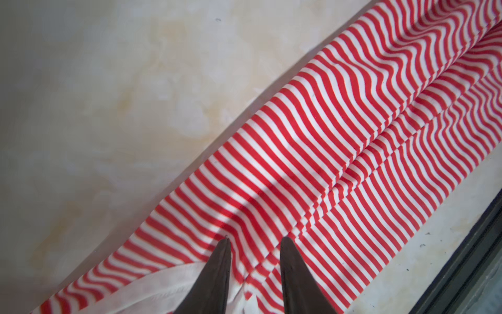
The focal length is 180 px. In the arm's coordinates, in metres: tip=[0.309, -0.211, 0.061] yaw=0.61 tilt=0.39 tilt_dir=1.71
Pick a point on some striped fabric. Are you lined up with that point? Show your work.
Striped fabric: pixel (346, 161)
Going straight down, the gripper lands at: (239, 213)
Gap right in the image ≈ 0.089 m
Gap up in the image ≈ 0.038 m
Image right, in the arm's axes = (cos(yaw), sin(yaw)) = (cos(0.61), sin(0.61)) = (0.820, 0.573)
Image up, in the arm's axes = (-sin(yaw), cos(yaw)) = (-0.573, 0.820)
Move = gap right × image right + gap up × image up = 0.089 × (0.820, 0.573) + 0.038 × (-0.573, 0.820) = (0.051, 0.082) m
Goal = tip + move = (0.309, -0.211) + (0.051, 0.082) = (0.360, -0.129) m
Distance to move = √(0.051² + 0.082²) = 0.097 m
Lined up (within 0.02 m)? 0.097 ≥ 0.02, so no
